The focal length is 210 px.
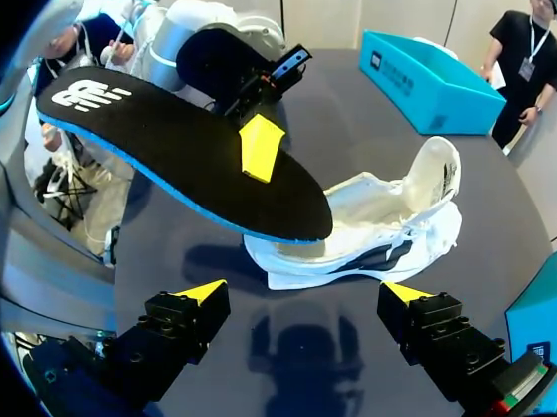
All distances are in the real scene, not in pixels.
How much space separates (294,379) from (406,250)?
203 mm

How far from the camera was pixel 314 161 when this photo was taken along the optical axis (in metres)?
0.346

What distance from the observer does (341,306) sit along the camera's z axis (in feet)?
0.751

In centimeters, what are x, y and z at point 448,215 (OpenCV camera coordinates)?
(21.8, 1.0, 20.6)

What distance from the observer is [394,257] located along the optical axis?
0.654 ft

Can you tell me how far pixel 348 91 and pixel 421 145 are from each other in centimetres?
23.7

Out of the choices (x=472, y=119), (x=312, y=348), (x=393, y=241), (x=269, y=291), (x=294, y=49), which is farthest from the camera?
(x=472, y=119)

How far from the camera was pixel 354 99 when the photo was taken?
43.8cm

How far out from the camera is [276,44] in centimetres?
20.2

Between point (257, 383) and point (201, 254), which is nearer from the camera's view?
point (257, 383)

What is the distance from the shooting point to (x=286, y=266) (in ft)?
0.629

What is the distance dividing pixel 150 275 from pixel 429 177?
0.383 m

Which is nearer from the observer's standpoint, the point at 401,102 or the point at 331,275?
the point at 331,275

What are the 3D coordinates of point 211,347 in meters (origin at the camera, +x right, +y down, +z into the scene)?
(-0.092, 0.177, 0.218)

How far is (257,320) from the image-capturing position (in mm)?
233

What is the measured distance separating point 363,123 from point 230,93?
31.7 cm

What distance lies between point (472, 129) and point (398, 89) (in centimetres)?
23.2

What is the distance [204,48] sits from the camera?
0.447 feet

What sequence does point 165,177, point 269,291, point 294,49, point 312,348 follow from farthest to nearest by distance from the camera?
1. point 269,291
2. point 312,348
3. point 294,49
4. point 165,177

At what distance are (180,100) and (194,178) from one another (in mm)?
57

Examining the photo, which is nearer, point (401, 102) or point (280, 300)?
point (280, 300)

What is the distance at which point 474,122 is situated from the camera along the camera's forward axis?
0.317 m

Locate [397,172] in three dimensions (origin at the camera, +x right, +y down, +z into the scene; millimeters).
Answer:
(205, -64, 319)
